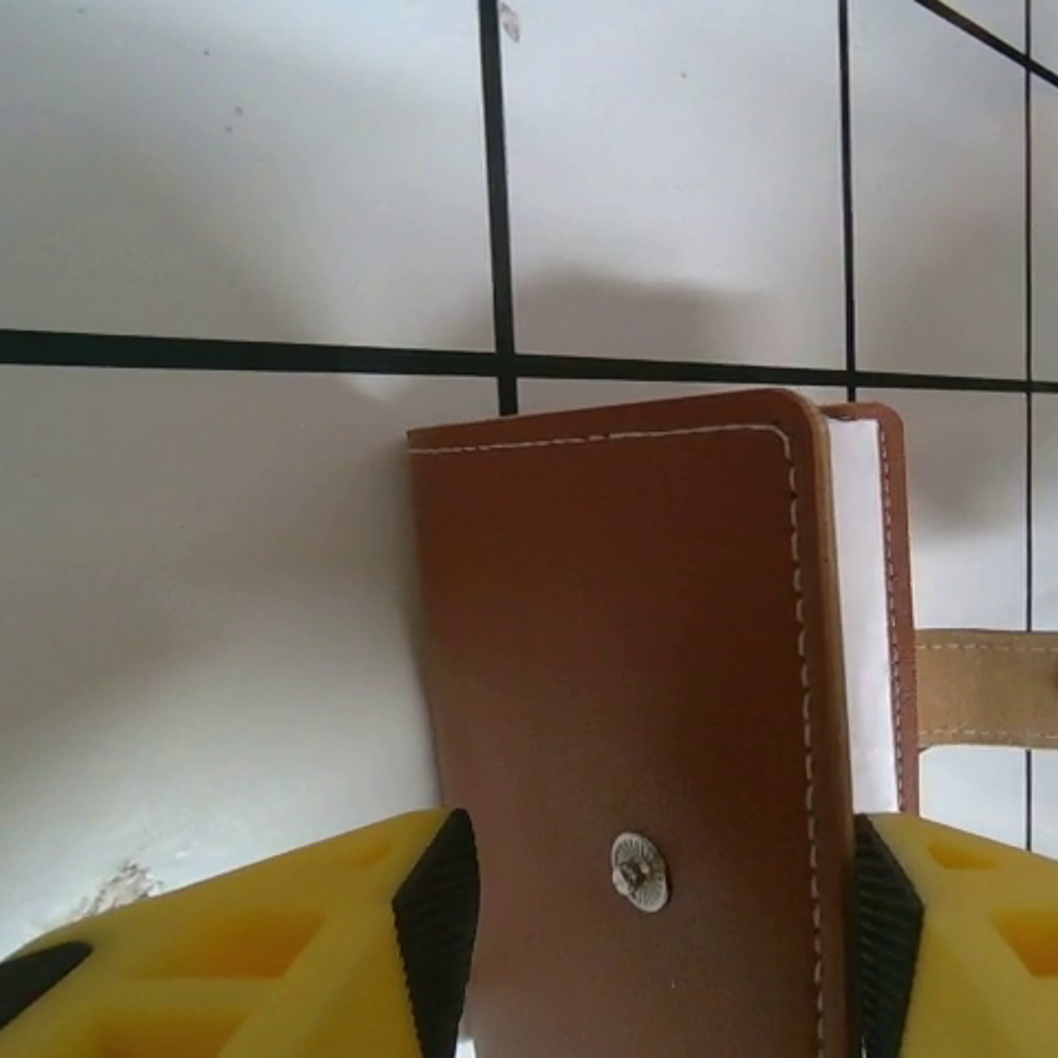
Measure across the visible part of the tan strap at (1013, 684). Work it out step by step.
Actual size: about 2.0 cm
Opposite edges: (1013, 633), (1013, 746)
Size in pixels = 746 - 633 = 113 px
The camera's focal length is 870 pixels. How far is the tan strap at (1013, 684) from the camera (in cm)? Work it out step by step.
Depth = focal length * actual size / size in pixels = 870 * 2.0 / 113 = 15.4 cm
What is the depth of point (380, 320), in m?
0.129
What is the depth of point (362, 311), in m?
0.127
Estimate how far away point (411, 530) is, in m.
0.134
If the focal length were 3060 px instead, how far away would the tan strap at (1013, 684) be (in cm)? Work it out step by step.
Depth = focal length * actual size / size in pixels = 3060 * 2.0 / 113 = 54.2 cm
